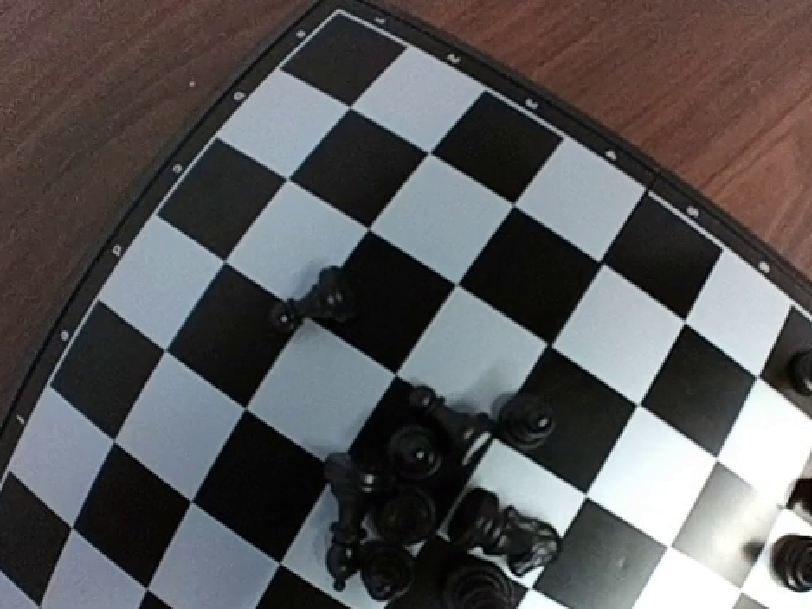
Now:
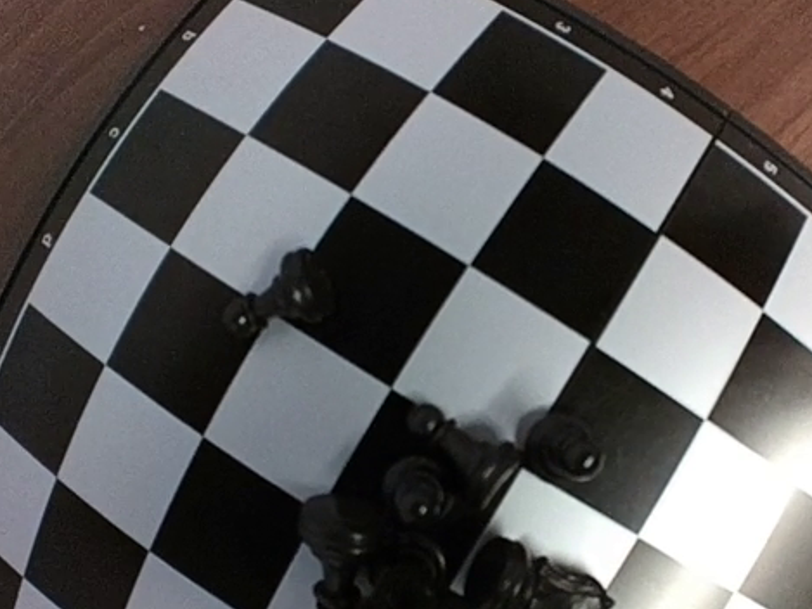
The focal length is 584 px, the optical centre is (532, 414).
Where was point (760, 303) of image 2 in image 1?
[683, 316]
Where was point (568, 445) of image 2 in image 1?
[529, 412]
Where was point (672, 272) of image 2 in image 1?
[612, 292]
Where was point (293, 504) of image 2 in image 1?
[316, 463]
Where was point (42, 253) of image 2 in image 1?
[112, 260]
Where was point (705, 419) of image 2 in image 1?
[638, 405]
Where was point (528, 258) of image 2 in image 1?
[501, 280]
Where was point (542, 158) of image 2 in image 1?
[513, 205]
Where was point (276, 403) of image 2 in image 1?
[306, 384]
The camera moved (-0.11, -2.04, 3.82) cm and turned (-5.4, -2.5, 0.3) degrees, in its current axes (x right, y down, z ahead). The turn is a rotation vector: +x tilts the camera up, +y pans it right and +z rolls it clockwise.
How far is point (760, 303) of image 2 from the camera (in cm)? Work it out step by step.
Match in image 1: (683, 316)
Lens distortion: too large to triangulate
Estimated depth ≈ 13.5 cm
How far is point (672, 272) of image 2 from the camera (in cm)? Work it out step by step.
Match in image 1: (612, 292)
Lens distortion: small
Without the rotation = (612, 292) rotated by (5.4, 2.5, -0.3) degrees = (640, 232)
Parallax in y = 232 − 272 = -40 px
Pixels from centre = 232 − 414 = -182 px
Depth = (focal length × move down − pixels from centre × move ahead) ÷ parallax = (584 × (-2.04) − (-182) × 3.82) ÷ (-40) = (-1191.36 − (-695.24)) ÷ (-40) = -496.12 ÷ (-40) = 12.4 cm
